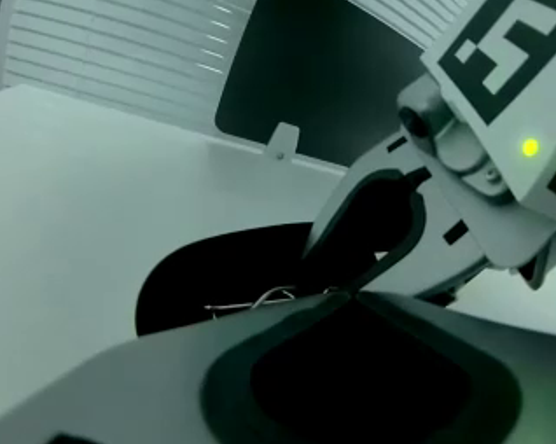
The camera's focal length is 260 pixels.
Q1. What's the camera's distance to the spot at pixel (214, 109)? I need it in m. A rough figure will do. Tell me briefly.
A1. Roughly 0.36 metres from the viewpoint.

Q2. For this image, is the camera closer to the case seen at (200, 277) or not, when compared with the spot at pixel (119, 196)?
A2. yep

Q3. Which is closest to the camera between the spot at pixel (555, 214) and the spot at pixel (187, 62)? Tell me briefly.
A3. The spot at pixel (555, 214), by the look of it.

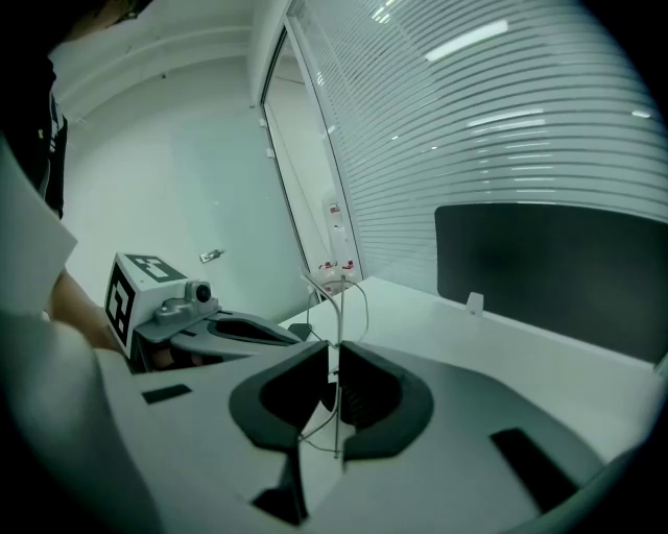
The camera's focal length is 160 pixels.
Q4. What's the camera's distance to the spot at pixel (360, 183)? I need it in m. A rough figure will do. Tell me briefly.
A4. Roughly 0.51 metres from the viewpoint.

Q5. For this image, is the camera closer to the spot at pixel (238, 209) or not, when compared with the spot at pixel (449, 326)?
A5. nope

Q6. Which is closest to the camera between the spot at pixel (455, 339) and the spot at pixel (269, 271)? Tell me briefly.
A6. The spot at pixel (455, 339), by the look of it.

